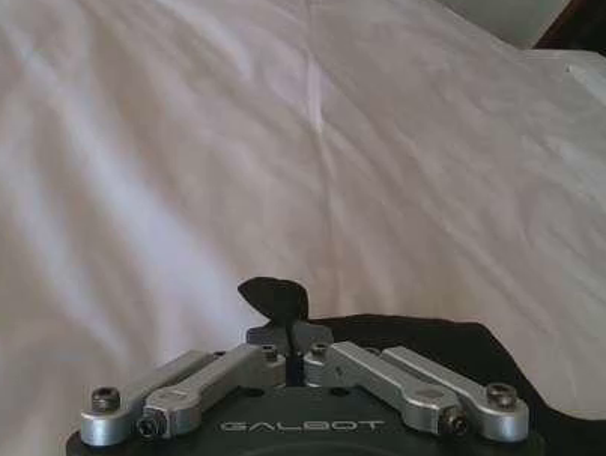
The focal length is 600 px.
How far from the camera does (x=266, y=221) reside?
34.0cm

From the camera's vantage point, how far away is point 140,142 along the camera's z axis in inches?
13.77

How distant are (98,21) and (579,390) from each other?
0.430 m

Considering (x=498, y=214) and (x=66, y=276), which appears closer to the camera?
(x=66, y=276)

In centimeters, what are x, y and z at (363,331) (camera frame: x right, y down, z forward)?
(2.9, 5.1, 29.9)

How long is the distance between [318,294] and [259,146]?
0.134m

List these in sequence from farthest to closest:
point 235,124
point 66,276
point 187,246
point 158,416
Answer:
point 235,124
point 187,246
point 66,276
point 158,416

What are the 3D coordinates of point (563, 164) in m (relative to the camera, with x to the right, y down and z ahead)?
(0.320, -0.079, 0.756)

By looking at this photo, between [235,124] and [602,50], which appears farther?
[602,50]

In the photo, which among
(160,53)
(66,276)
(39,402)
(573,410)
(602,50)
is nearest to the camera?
(39,402)

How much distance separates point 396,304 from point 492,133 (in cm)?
43.9

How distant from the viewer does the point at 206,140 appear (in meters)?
0.384

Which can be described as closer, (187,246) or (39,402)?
(39,402)

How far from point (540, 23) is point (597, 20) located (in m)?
0.283

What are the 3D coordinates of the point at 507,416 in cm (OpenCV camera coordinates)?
(4.3, 4.0, 13.1)

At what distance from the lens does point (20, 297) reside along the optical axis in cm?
23.2

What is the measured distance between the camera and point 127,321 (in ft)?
0.832

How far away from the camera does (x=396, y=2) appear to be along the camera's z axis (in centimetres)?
101.3

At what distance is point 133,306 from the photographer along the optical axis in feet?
0.857

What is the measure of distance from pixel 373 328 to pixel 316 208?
0.312ft

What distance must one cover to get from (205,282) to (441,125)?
1.421 ft

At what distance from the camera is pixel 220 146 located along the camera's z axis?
38.6cm

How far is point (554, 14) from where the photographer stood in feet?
11.091
